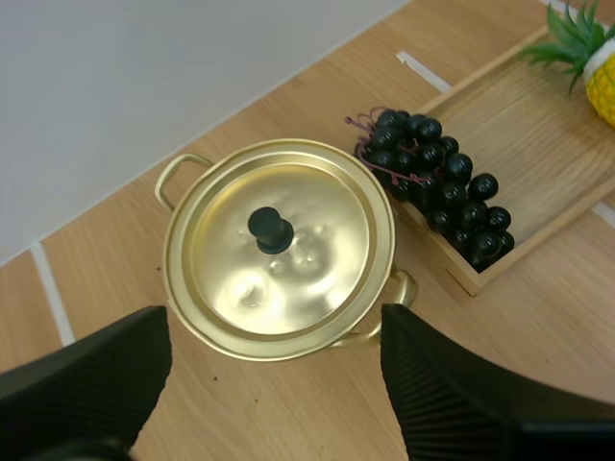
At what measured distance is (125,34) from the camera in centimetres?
30.2

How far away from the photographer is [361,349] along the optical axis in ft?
0.986

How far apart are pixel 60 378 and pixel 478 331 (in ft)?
0.938

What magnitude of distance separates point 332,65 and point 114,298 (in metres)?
0.343

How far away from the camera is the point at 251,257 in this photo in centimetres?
26.5

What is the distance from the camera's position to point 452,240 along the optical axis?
0.969 ft

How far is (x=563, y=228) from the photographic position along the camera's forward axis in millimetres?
309

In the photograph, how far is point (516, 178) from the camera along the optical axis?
1.070 ft

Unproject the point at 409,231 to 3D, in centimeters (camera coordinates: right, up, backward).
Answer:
(8.5, -0.2, -33.3)

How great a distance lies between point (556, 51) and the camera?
328 mm

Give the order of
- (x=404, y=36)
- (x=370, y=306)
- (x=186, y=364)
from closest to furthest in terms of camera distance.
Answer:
(x=370, y=306) < (x=186, y=364) < (x=404, y=36)

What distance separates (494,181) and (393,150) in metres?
0.082

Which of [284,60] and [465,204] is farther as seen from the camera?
[284,60]

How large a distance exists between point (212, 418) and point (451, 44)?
1.457ft

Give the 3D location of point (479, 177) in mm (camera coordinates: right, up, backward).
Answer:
(128, 41, -289)

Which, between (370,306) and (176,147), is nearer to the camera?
(370,306)

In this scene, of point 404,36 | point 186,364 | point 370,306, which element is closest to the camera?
point 370,306

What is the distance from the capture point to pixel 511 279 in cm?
30.0

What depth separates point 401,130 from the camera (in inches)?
12.32

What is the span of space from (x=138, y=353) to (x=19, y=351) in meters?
0.359

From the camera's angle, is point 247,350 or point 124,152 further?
point 124,152

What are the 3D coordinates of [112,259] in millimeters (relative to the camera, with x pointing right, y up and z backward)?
(-205, -31, -379)

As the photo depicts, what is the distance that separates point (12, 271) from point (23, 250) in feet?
0.080
